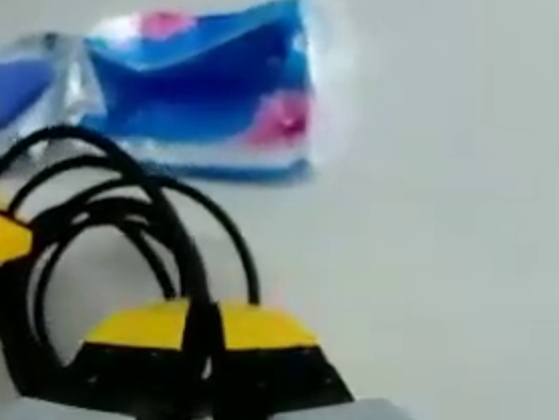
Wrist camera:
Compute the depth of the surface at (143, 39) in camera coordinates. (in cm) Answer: 22.8 centimetres
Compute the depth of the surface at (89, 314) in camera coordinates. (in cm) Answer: 16.4 centimetres
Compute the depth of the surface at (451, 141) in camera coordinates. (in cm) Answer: 16.1 centimetres
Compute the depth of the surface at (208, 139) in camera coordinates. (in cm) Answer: 18.9 centimetres
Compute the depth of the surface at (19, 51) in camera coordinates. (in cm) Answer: 28.6 centimetres
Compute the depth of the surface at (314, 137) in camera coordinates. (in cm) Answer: 17.4 centimetres
